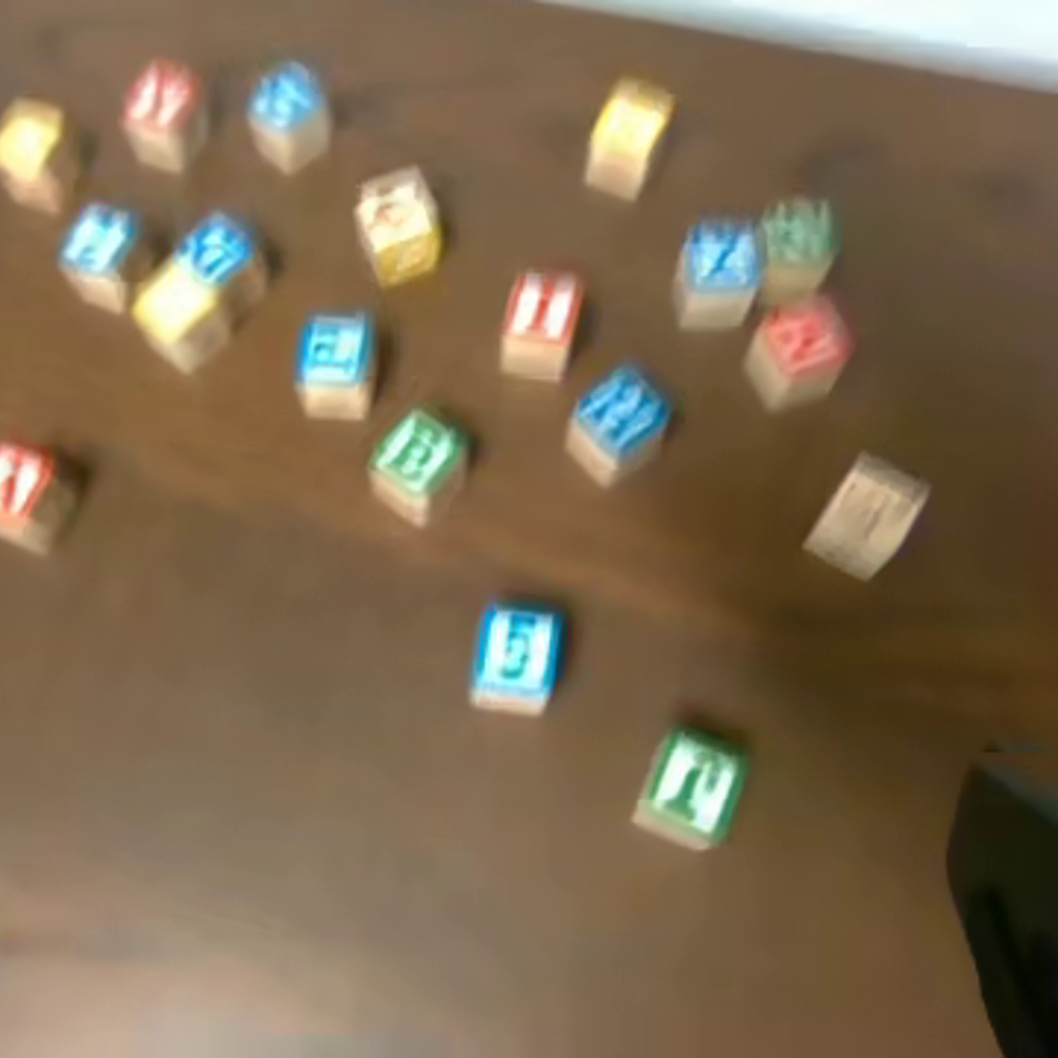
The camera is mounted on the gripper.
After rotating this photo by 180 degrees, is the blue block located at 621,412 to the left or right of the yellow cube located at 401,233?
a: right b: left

b

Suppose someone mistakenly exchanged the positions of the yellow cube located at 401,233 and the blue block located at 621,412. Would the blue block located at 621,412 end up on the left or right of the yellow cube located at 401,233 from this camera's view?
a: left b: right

a

